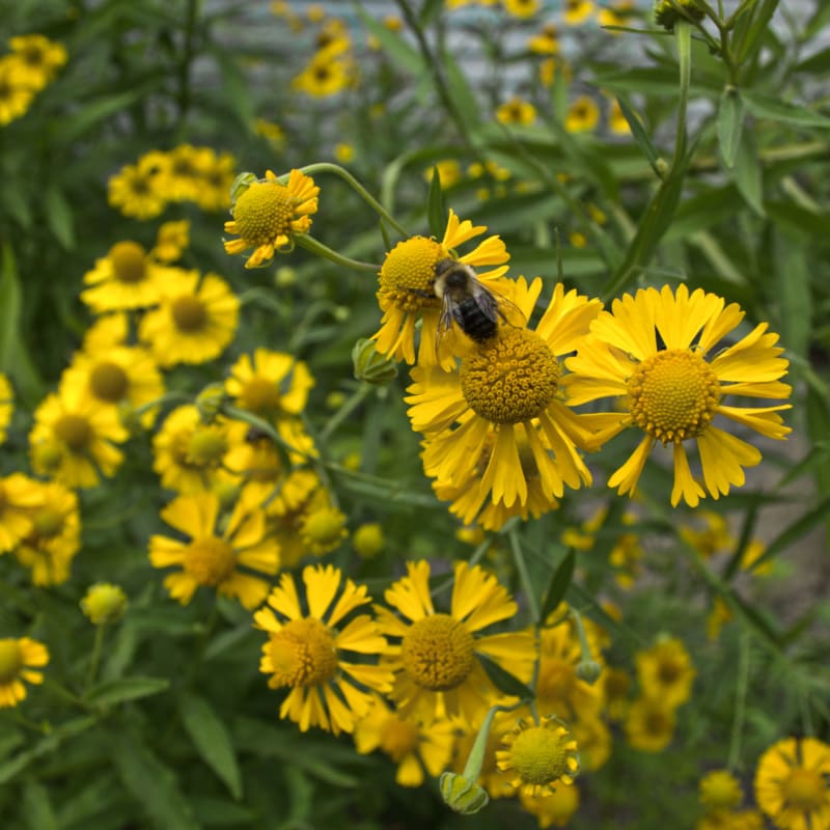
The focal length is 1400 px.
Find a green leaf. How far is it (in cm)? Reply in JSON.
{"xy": [211, 740], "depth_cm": 40.1}
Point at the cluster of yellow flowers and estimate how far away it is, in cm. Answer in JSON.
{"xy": [173, 181], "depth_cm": 62.7}
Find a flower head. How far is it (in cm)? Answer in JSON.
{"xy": [681, 383], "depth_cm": 28.0}
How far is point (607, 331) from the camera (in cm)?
27.7
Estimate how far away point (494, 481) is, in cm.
28.5
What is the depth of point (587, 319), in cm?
28.1
